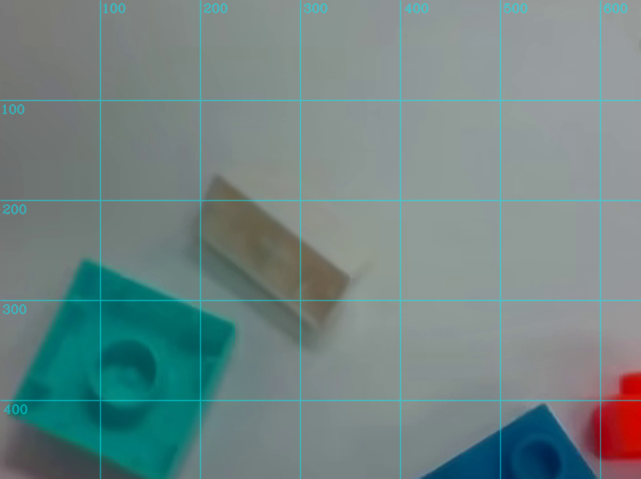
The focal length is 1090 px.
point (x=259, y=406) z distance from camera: 20 centimetres.
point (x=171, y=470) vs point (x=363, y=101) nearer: Point (x=171, y=470).
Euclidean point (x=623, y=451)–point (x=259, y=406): 6 centimetres.
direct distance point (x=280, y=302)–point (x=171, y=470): 4 centimetres.
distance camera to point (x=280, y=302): 21 centimetres.
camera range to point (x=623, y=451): 19 centimetres.
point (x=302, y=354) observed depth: 21 centimetres.
